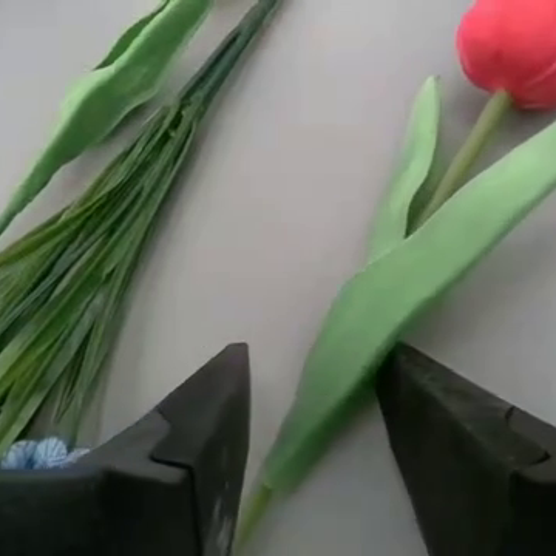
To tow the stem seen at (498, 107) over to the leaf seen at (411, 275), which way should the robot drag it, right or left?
left
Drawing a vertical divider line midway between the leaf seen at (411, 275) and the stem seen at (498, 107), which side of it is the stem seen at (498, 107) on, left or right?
right
